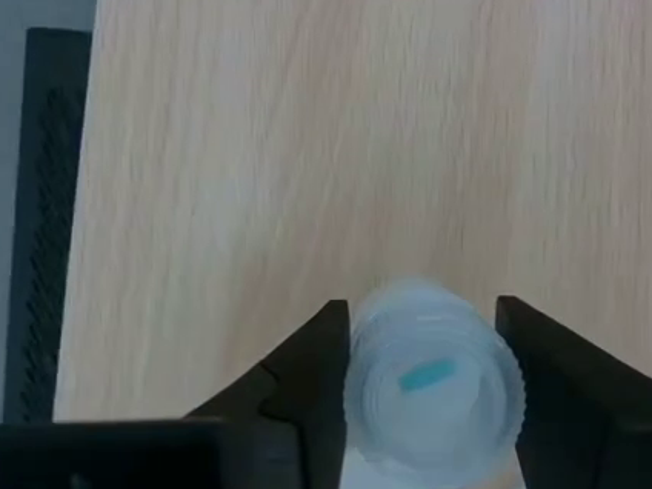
Q1. From the camera's point of view, how much farther is pixel (597,63) than the pale light-blue cap at (432,394)?
A1. Approximately 5.8 centimetres

Q2. What is the Euclidean distance between pixel (651,176) and the pale light-blue cap at (432,394)?
A2. Approximately 10.9 centimetres

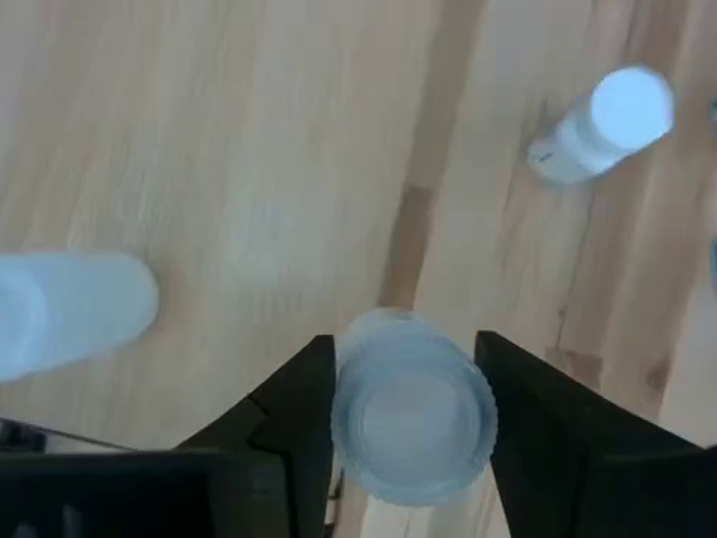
Q3. From the camera's point of view, how much farther is pixel (59,211) than the small pale bottle at (414,419)?
A3. Approximately 8.1 centimetres

Q4. What is the Euclidean distance between pixel (57,390) and the small pale bottle at (414,419)?
A4. Approximately 14.8 centimetres

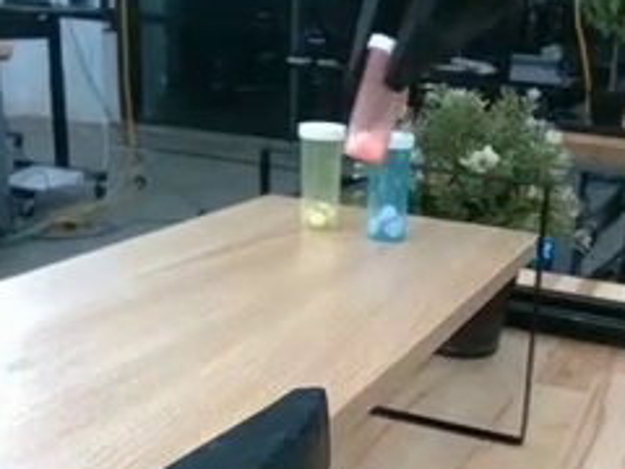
Q5. From the camera's point of view, how much farther is pixel (524,282) than pixel (589,467)?
A5. Approximately 33.4 centimetres

Q6. What is the Euclidean distance between pixel (623,319) and pixel (207,89)?
A6. Approximately 413.0 centimetres

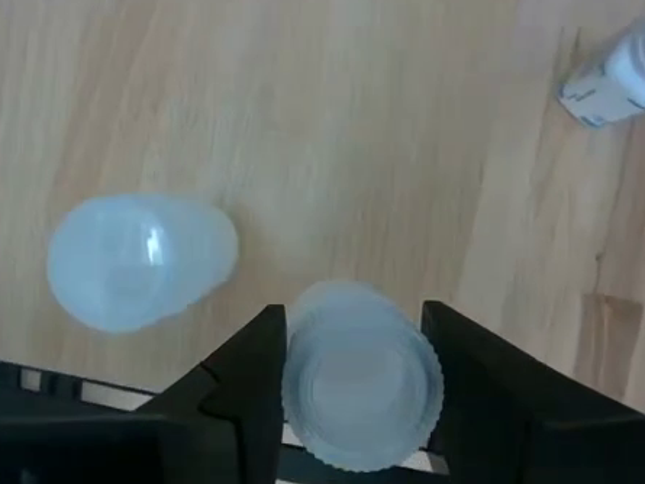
Q7. From the camera's point of view, how much farther is pixel (21,291) than the small pale-capped bottle at (363,389)?
A7. Approximately 6.8 centimetres

Q8. What is the Euclidean distance between pixel (445,247) and the small pale-capped bottle at (363,389)?
A8. Approximately 8.0 centimetres

